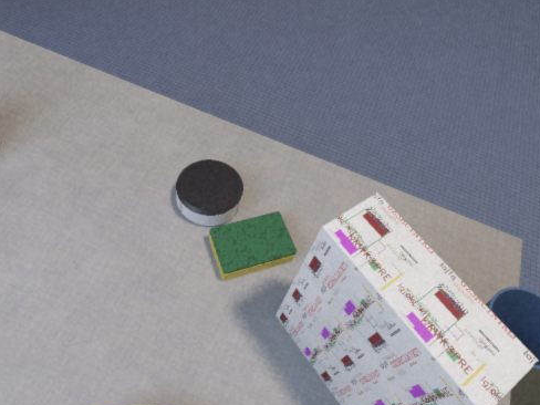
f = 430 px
[request] Looking at this photo, what's the depth of the can at pixel (209, 191), in m?
[reply] 0.534
[request] Let me check the distance from the box at pixel (396, 328) to the spot at pixel (367, 365). Measure in m.
[reply] 0.080
[request] Give the depth of the sponge at pixel (251, 245) relative to the camera. Measure in m.
[reply] 0.513
